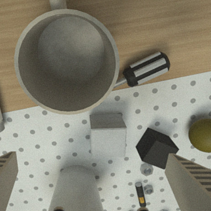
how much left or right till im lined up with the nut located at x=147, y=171 Right 3.5 inches.
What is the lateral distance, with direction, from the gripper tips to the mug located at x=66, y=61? Left 0.9 inches.
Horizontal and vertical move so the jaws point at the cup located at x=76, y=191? Left 0.5 inches, down 3.9 inches.
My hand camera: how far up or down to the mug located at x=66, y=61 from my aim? Up 1.7 inches.
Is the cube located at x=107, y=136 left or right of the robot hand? Right.
